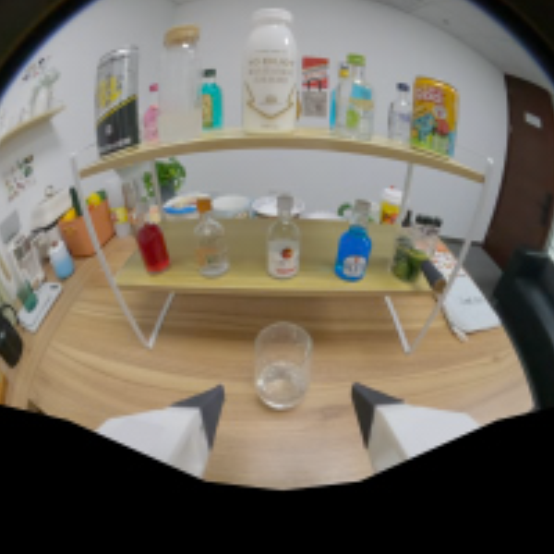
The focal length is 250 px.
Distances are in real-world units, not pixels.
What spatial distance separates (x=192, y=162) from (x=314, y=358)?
6.687 feet

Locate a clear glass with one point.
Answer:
(281, 364)

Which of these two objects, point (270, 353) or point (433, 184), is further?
point (433, 184)

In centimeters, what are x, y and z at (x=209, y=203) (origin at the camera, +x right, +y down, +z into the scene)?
(-7.6, -8.2, 25.5)

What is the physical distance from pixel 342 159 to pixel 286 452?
2069mm

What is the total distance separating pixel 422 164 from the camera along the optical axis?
183mm

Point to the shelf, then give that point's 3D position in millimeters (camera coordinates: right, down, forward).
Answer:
(283, 283), at (8, 8, 292)

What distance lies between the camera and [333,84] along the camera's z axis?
4.630 ft

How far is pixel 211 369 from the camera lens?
366mm

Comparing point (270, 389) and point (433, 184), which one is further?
point (433, 184)

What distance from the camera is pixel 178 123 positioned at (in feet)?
0.603

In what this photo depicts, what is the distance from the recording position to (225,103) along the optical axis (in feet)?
5.071

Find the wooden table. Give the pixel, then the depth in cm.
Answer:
(112, 364), 35.0 cm

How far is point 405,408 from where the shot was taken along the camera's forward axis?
0.082 meters

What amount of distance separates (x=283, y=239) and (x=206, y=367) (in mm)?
251

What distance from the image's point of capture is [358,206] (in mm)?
247

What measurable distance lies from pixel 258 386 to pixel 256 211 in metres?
0.511

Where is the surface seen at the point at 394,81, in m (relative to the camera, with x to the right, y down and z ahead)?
(0.974, -1.635, 1.309)

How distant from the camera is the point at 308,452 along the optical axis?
0.261 metres

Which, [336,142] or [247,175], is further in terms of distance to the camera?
[247,175]
